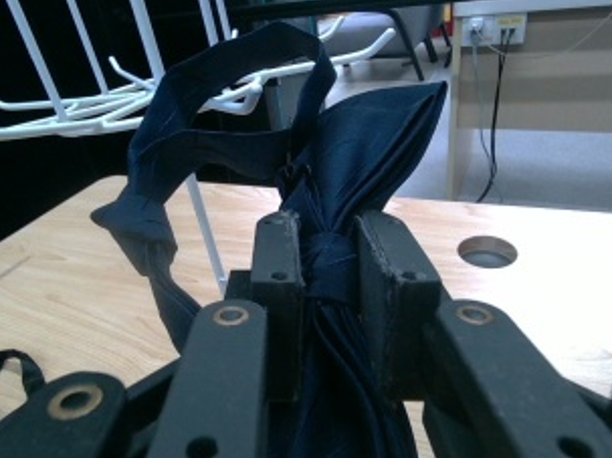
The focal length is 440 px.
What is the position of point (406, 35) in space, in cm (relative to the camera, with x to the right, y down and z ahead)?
(67.9, -130.8, 296.1)

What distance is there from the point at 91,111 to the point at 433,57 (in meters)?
3.598

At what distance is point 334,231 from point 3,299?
0.453 metres

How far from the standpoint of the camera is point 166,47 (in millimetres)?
1287

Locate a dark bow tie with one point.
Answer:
(350, 154)

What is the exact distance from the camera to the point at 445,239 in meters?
0.421

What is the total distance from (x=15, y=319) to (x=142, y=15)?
342 millimetres

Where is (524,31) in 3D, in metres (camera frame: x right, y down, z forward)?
(0.602, -0.547, 1.220)

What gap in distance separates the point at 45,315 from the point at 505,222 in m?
0.443

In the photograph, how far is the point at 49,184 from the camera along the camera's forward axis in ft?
4.043

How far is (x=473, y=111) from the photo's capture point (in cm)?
139.9

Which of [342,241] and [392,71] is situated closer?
[342,241]

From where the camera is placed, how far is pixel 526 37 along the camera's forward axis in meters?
1.228

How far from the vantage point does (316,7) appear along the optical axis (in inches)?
41.11

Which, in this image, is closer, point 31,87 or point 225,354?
point 225,354

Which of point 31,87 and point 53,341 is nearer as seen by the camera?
point 53,341

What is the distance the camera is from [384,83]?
10.054 ft

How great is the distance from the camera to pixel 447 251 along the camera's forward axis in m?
0.404
